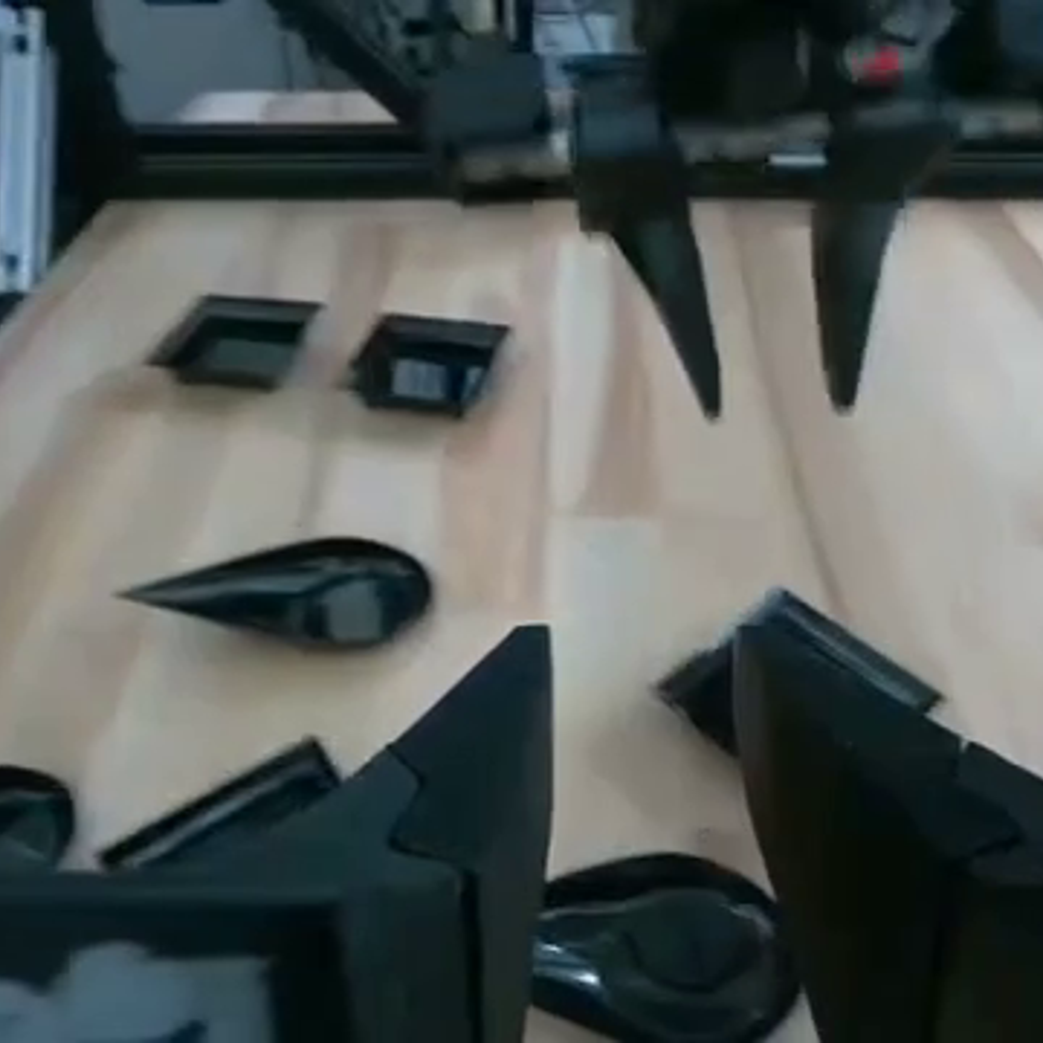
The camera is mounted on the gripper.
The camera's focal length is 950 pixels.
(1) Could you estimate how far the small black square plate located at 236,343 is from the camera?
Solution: The depth is 17 in.
